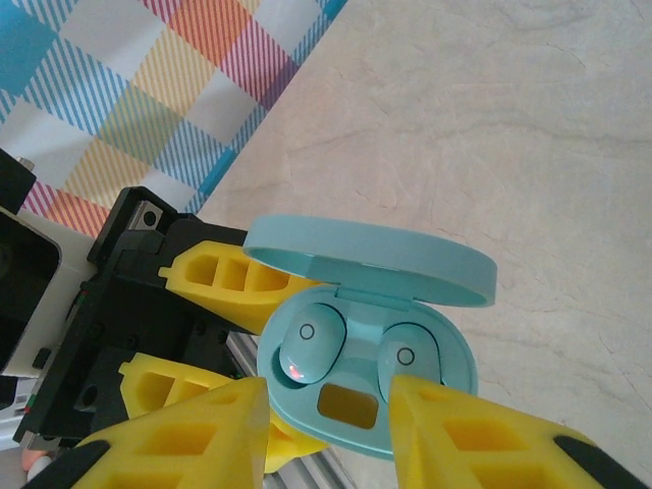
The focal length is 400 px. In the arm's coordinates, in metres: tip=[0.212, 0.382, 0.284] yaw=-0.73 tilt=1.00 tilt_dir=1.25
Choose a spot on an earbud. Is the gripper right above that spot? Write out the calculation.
Earbud: at (316, 335)
Going straight down, the gripper lands at: (351, 399)
Offset right in the picture: about -0.005 m
Offset up in the picture: about 0.016 m
Picture right, in the arm's axes = (cos(yaw), sin(yaw)) = (cos(-0.73), sin(-0.73)) = (0.745, -0.667)
Picture up, in the arm's axes = (-sin(yaw), cos(yaw)) = (0.667, 0.745)
Move = offset right * picture right + offset up * picture up = -0.005 * (0.745, -0.667) + 0.016 * (0.667, 0.745) = (0.007, 0.015) m
Target = tip + move = (0.212, 0.382) + (0.007, 0.015) = (0.219, 0.397) m
Length of the move = sqrt(0.007^2 + 0.015^2) = 0.017 m
Lined up (within 0.02 m)? 0.017 < 0.02, so yes
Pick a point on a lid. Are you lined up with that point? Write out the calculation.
Lid: at (411, 265)
Going straight down, the gripper lands at: (351, 399)
Offset right in the picture: about 0.029 m
Offset up in the picture: about 0.021 m
Picture right, in the arm's axes = (cos(yaw), sin(yaw)) = (cos(-0.73), sin(-0.73)) = (0.745, -0.667)
Picture up, in the arm's axes = (-sin(yaw), cos(yaw)) = (0.667, 0.745)
Move = offset right * picture right + offset up * picture up = 0.029 * (0.745, -0.667) + 0.021 * (0.667, 0.745) = (0.036, -0.004) m
Target = tip + move = (0.212, 0.382) + (0.036, -0.004) = (0.248, 0.378) m
Length of the move = sqrt(0.036^2 + (-0.004)^2) = 0.036 m
Lined up (within 0.02 m)? 0.036 >= 0.02, so no
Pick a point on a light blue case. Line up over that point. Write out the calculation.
Light blue case: at (383, 280)
Going straight down, the gripper lands at: (351, 399)
Offset right in the picture: about 0.011 m
Offset up in the picture: about 0.030 m
Picture right, in the arm's axes = (cos(yaw), sin(yaw)) = (cos(-0.73), sin(-0.73)) = (0.745, -0.667)
Picture up, in the arm's axes = (-sin(yaw), cos(yaw)) = (0.667, 0.745)
Move = offset right * picture right + offset up * picture up = 0.011 * (0.745, -0.667) + 0.030 * (0.667, 0.745) = (0.028, 0.015) m
Target = tip + move = (0.212, 0.382) + (0.028, 0.015) = (0.240, 0.397) m
Length of the move = sqrt(0.028^2 + 0.015^2) = 0.032 m
Lined up already (within 0.02 m)? 0.032 >= 0.02, so no
